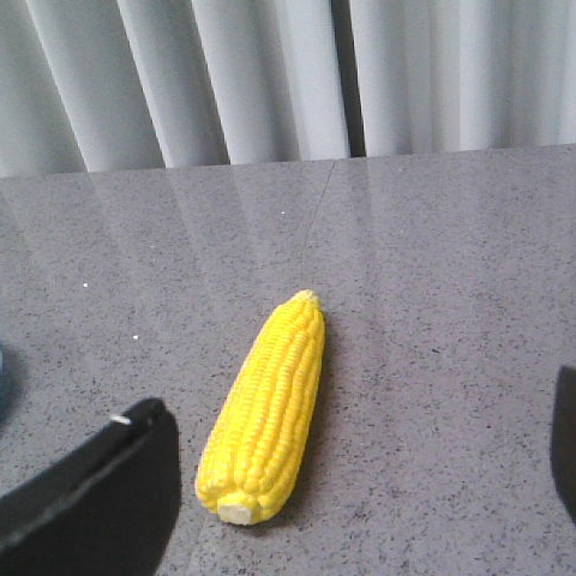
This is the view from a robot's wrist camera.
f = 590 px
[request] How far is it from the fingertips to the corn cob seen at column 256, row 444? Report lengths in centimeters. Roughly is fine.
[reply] 20
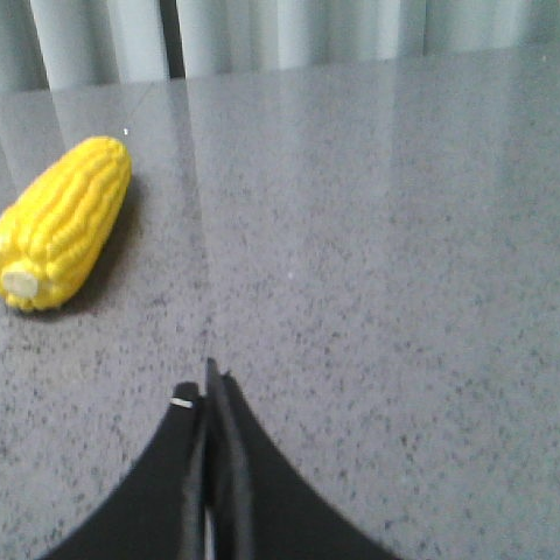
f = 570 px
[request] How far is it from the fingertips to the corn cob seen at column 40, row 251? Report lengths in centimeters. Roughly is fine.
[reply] 17
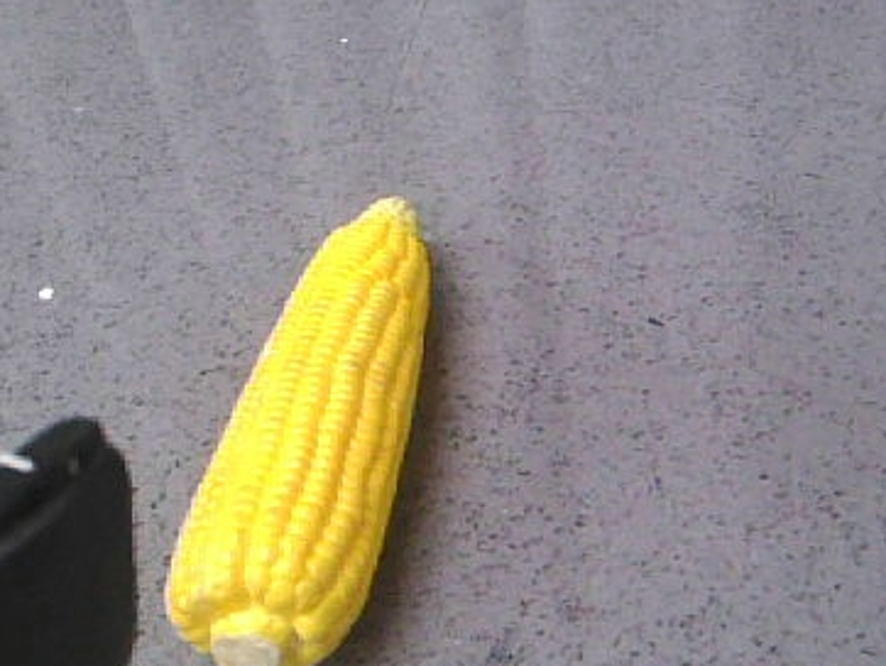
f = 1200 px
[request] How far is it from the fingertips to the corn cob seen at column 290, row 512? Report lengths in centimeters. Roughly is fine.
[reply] 20
